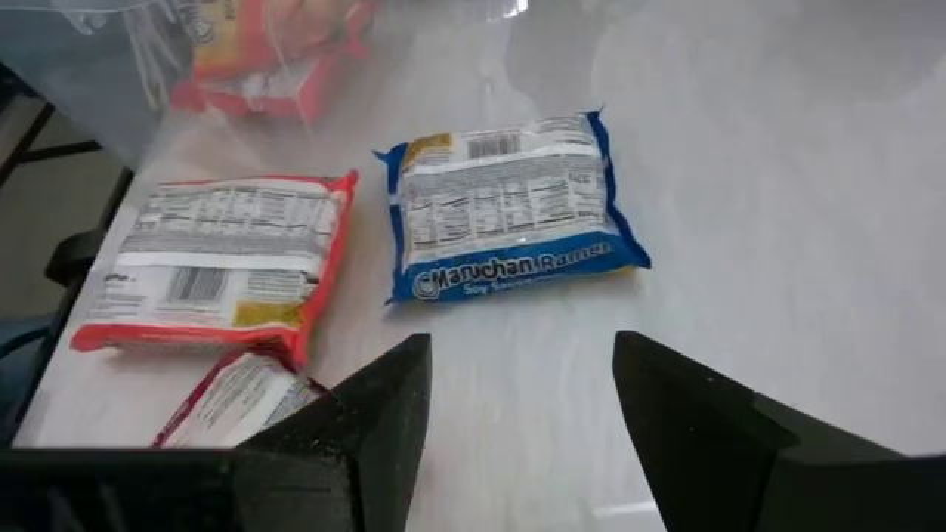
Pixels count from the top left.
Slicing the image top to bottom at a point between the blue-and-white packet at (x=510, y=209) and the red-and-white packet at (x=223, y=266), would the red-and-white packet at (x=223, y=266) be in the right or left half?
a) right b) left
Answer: b
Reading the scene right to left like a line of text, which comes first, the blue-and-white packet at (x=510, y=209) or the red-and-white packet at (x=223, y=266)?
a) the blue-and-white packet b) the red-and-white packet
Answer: a
